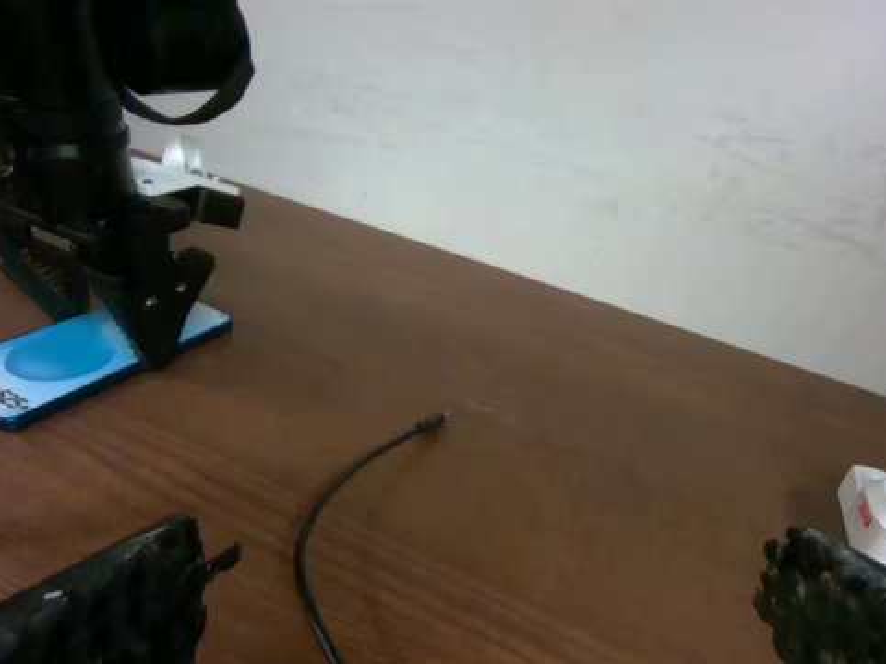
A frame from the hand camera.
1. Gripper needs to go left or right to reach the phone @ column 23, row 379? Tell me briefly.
The phone @ column 23, row 379 is positioned to the gripper's left.
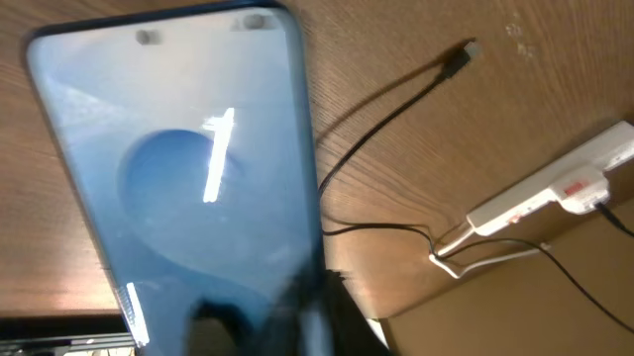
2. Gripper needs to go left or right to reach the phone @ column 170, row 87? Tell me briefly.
The phone @ column 170, row 87 is positioned to the gripper's left.
